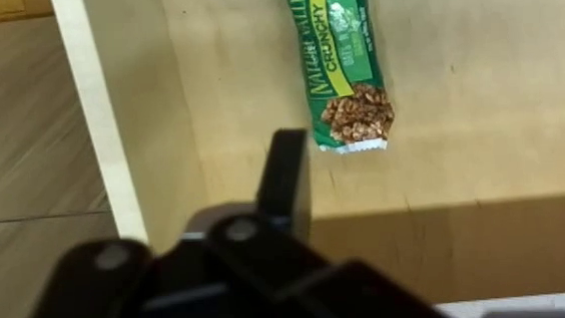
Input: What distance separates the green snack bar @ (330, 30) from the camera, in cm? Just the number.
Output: 34.8
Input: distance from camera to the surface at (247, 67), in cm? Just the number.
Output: 39.0
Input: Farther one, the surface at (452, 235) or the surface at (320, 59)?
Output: surface at (452, 235)
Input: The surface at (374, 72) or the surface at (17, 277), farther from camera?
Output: surface at (17, 277)
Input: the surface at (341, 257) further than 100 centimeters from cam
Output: No
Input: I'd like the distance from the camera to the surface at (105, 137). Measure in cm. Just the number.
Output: 32.9
